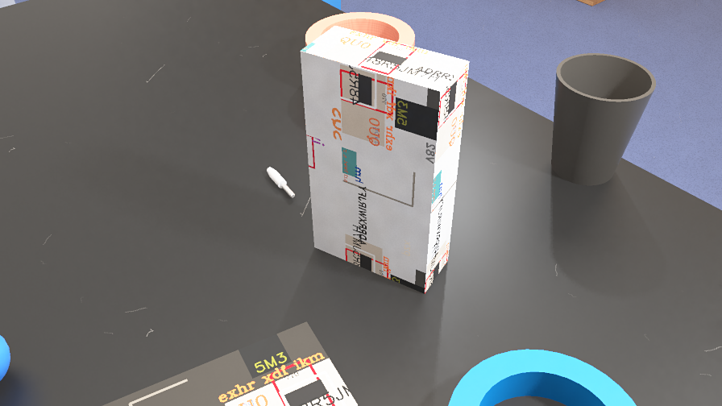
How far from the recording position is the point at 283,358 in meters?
0.41

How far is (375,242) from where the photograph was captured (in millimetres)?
458

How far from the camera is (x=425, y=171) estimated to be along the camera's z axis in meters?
0.40

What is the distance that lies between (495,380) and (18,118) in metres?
0.50

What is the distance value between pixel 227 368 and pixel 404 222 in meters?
0.14

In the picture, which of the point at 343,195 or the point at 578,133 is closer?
the point at 343,195

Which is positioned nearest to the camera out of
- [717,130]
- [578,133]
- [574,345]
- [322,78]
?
[322,78]

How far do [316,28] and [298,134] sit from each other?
0.12m

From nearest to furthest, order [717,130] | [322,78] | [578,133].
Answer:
[322,78] < [578,133] < [717,130]

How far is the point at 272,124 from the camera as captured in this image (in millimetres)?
624

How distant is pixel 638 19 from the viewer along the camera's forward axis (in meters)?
2.32

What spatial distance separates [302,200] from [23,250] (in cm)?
21.0

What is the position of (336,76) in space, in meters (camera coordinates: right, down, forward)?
(-0.014, -0.073, 0.392)

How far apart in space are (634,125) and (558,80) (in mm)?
67

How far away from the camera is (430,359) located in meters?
0.42

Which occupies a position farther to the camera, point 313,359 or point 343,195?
point 343,195

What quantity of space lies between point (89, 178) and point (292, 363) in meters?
0.27

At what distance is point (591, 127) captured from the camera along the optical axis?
20.06 inches

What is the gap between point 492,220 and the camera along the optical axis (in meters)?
0.52

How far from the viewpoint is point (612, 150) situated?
52.5 centimetres

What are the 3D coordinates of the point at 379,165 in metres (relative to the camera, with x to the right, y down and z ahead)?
(0.012, -0.023, 0.415)

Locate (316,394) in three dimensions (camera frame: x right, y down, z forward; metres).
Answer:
(-0.026, 0.110, 0.389)

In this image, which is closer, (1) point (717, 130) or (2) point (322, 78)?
(2) point (322, 78)
